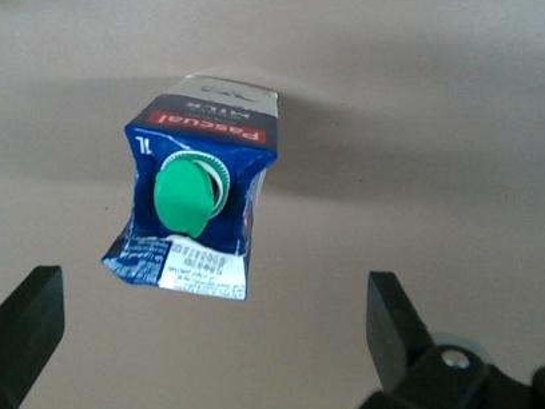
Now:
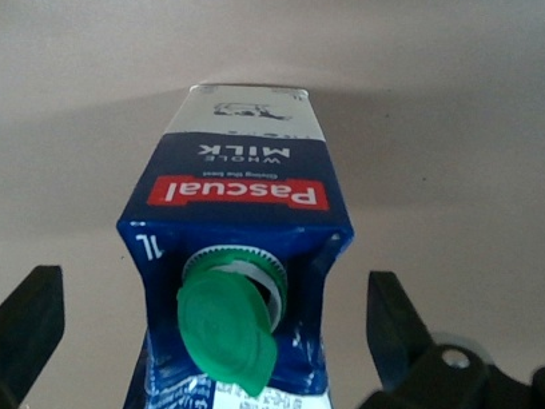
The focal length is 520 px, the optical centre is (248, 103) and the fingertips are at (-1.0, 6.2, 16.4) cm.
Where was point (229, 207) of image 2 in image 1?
[199, 130]
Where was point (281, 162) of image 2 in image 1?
[241, 119]
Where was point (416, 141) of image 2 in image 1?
[358, 147]
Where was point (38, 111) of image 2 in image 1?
[61, 76]
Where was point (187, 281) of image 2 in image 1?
[164, 169]
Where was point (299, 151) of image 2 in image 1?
[256, 117]
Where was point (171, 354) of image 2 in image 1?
[145, 219]
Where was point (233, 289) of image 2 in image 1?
[193, 172]
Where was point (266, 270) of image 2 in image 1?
[217, 170]
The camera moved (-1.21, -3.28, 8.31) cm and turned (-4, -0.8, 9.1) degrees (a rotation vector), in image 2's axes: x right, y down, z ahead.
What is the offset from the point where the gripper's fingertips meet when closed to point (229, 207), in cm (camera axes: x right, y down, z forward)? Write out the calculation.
Match in image 1: (199, 130)
Lens distortion: small
With the camera's turn undone = (199, 130) rotated by (4, 0.8, -9.1) degrees = (208, 101)
Disparity in y = 101 − 207 = -106 px
Pixels from centre = 101 − 103 = -2 px
Depth = (focal length × move down − pixels from centre × move ahead) / disparity = (520 × (-3.28) − (-2) × 8.31) / (-106) = (-1705.6 − (-16.62)) / (-106) = -1688.98 / (-106) = 15.9 cm
Right of the camera = (x − centre x) × depth / focal length = (229 − 248) × 15.9 / 520 = -0.6 cm
Down from the camera = (y − centre y) × depth / focal length = (207 − 103) × 15.9 / 520 = 3.2 cm
Offset = (right, down, depth) − fingertips = (-0.6, 3.2, 15.9) − (-1.0, 6.2, 16.4) = (0.4, -3.0, -0.5) cm
If I closed now, would that point be between the fingertips? no
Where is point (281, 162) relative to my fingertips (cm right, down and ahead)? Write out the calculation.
Match in image 1: (241, 119)
Lens distortion: small
With the camera's turn undone = (241, 119) rotated by (4, 0.8, -9.1) degrees = (248, 83)
Disparity in y = 83 − 162 = -79 px
Pixels from centre = 83 − 103 = -20 px
Depth = (focal length × move down − pixels from centre × move ahead) / disparity = (520 × (-3.28) − (-20) × 8.31) / (-79) = (-1705.6 − (-166.2)) / (-79) = -1539.4 / (-79) = 19.5 cm
Right of the camera = (x − centre x) × depth / focal length = (281 − 248) × 19.5 / 520 = 1.2 cm
Down from the camera = (y − centre y) × depth / focal length = (162 − 103) × 19.5 / 520 = 2.2 cm
Offset = (right, down, depth) − fingertips = (1.2, 2.2, 19.5) − (-1.0, 6.2, 16.4) = (2.2, -4.0, 3.1) cm
If I closed now, would that point be between the fingertips? no
